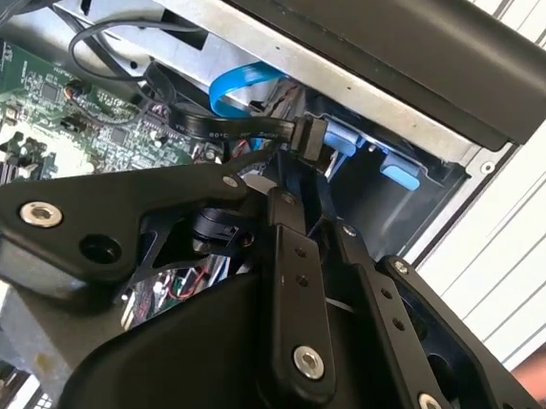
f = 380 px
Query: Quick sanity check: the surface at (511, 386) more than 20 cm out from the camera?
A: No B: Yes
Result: A
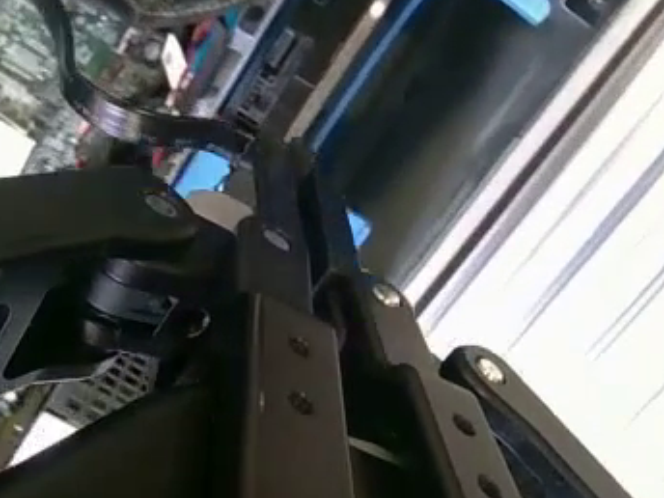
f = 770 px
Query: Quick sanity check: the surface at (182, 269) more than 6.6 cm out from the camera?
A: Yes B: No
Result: A
